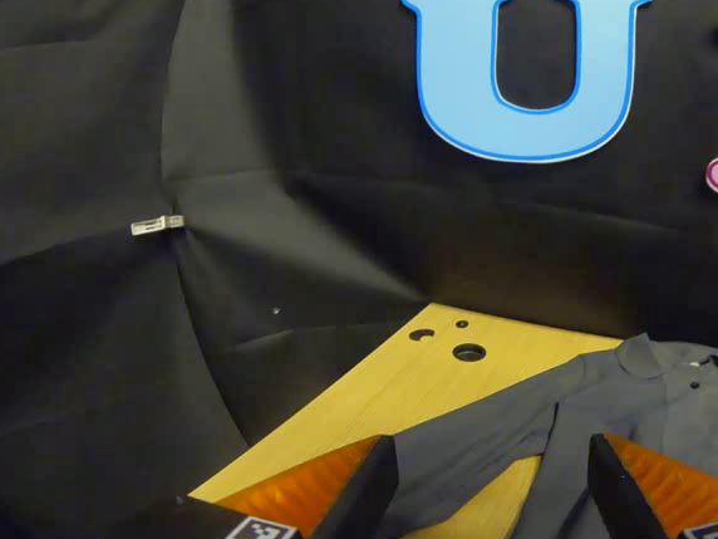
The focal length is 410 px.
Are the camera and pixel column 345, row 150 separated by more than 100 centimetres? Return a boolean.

false

